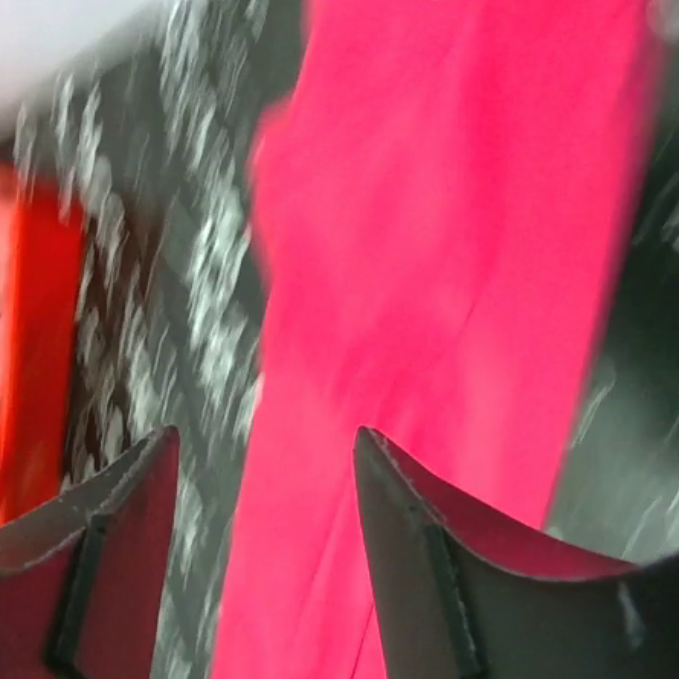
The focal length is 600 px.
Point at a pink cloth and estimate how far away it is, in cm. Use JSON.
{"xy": [446, 164], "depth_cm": 32.6}
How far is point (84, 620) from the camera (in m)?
0.076
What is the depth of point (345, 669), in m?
0.419
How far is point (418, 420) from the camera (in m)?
0.358
